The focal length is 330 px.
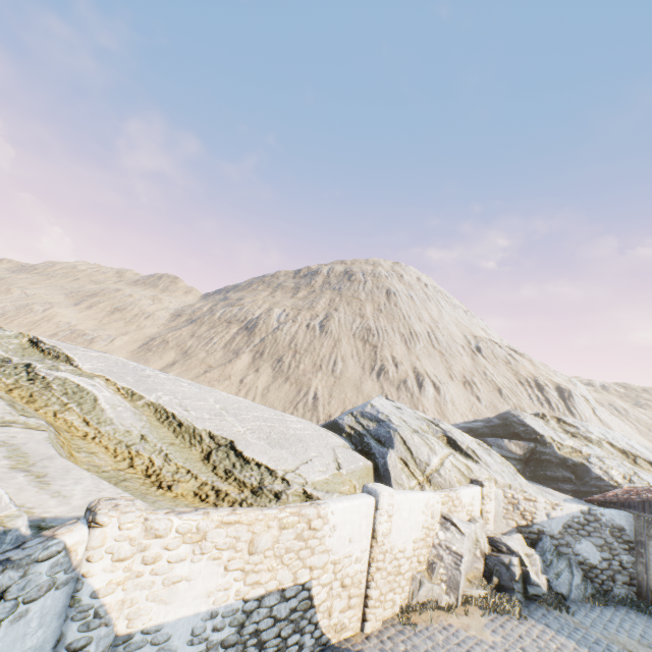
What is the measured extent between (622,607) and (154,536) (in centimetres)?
1586

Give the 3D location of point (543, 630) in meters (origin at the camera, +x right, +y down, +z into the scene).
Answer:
(6.19, 8.66, 9.28)

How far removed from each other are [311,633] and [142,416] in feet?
24.0

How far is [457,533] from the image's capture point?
10516 millimetres

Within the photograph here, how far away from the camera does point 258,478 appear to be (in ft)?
32.0

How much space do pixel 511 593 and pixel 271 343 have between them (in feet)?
156

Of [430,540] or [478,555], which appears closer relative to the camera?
[430,540]

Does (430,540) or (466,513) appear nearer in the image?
(430,540)

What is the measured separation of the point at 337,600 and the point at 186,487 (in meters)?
4.83

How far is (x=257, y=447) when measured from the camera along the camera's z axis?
35.9ft

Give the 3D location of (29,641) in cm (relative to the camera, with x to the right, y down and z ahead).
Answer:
(-359, 381, 394)

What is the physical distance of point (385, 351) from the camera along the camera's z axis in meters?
54.5

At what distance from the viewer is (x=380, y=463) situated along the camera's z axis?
44.3ft

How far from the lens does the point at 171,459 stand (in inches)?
370

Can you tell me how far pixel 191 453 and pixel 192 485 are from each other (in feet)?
3.54

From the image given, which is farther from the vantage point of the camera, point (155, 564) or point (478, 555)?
point (478, 555)

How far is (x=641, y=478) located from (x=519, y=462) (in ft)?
23.2

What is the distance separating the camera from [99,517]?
467 cm

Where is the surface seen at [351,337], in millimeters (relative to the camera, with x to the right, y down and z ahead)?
(4624, 2085, 58031)

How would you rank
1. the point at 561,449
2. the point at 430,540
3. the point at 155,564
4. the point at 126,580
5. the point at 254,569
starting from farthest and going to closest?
the point at 561,449
the point at 430,540
the point at 254,569
the point at 155,564
the point at 126,580

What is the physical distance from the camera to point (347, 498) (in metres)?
8.22

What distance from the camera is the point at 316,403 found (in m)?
41.8

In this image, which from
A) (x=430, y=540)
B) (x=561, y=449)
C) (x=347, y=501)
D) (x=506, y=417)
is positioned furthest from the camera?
(x=506, y=417)
